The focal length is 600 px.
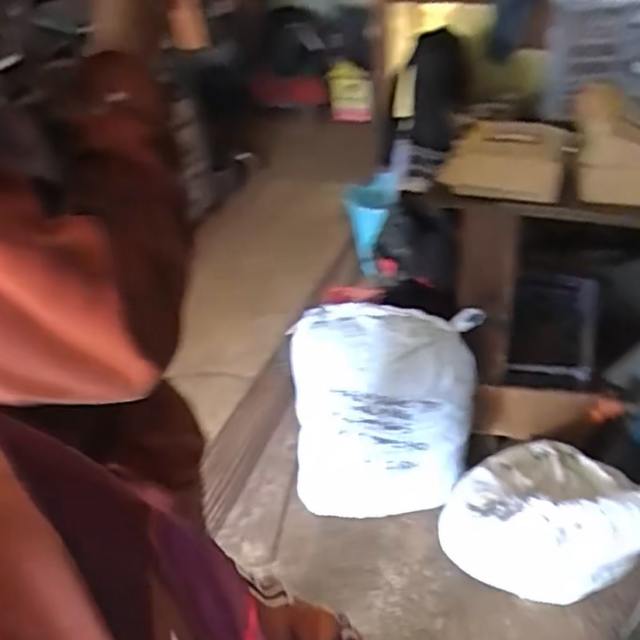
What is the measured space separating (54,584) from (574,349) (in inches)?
75.91

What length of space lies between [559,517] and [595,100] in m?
1.017

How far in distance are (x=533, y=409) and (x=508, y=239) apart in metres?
0.457

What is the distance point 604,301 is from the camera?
6.266 ft

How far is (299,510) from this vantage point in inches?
63.60

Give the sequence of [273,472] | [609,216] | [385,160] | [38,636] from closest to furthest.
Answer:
[38,636] → [609,216] → [273,472] → [385,160]

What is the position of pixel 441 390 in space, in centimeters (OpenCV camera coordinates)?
(28.0, 16.3, 133.4)

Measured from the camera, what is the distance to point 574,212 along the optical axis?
3.834ft

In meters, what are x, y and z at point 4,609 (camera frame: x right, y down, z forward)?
(-0.075, 0.071, 0.147)

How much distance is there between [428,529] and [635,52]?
1.335m

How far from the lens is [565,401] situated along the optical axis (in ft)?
4.734

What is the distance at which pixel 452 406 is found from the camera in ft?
4.392

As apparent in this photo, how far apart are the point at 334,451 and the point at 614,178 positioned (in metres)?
0.893

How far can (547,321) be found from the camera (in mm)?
1892

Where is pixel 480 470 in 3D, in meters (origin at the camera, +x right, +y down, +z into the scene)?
(0.355, 0.332, 1.263)

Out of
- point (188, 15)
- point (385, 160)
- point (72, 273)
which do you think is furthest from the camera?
point (188, 15)

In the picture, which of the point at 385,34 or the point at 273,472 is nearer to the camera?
the point at 273,472

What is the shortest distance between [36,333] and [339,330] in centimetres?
107.4

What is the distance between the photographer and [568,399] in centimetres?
143.8

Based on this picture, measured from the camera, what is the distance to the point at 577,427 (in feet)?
4.655

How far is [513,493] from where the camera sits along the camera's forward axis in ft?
3.711

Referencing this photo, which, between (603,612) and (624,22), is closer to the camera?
(603,612)
